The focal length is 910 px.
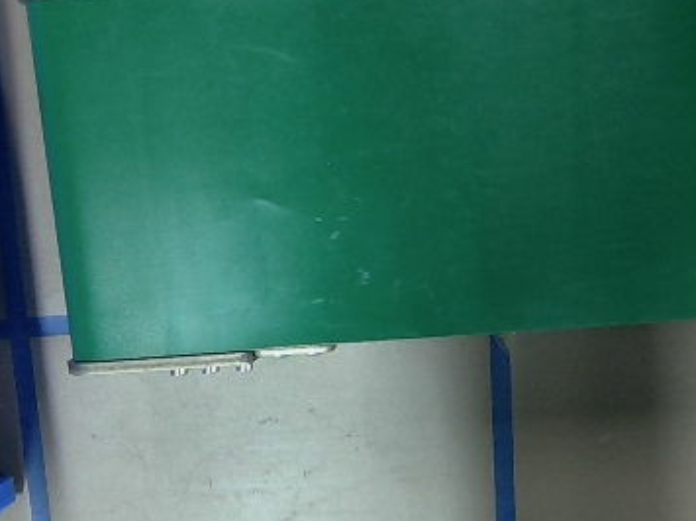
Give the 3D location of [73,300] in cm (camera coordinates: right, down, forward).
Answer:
(-11.5, 1.7, 39.3)

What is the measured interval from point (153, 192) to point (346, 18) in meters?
0.106

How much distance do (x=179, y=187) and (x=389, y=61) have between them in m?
0.100

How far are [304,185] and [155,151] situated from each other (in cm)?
6.3

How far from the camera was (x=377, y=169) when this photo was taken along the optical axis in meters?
0.379

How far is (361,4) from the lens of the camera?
14.76 inches

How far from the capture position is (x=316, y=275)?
383 millimetres

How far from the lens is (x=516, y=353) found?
44.6cm

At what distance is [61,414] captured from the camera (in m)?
0.468

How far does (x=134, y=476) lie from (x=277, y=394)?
8.6 centimetres

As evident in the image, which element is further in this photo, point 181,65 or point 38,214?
point 38,214

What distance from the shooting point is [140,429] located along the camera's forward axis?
46.5 cm

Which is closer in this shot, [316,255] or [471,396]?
[316,255]

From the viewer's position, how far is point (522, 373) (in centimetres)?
44.6

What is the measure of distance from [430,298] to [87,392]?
194 mm

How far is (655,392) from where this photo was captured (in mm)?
441

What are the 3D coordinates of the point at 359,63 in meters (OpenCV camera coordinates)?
(0.005, -0.079, 0.377)

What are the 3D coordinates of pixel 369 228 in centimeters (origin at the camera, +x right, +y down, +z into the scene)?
(0.9, -1.3, 38.1)

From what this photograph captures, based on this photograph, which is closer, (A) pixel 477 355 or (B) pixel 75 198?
(B) pixel 75 198

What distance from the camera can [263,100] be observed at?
38.1 cm
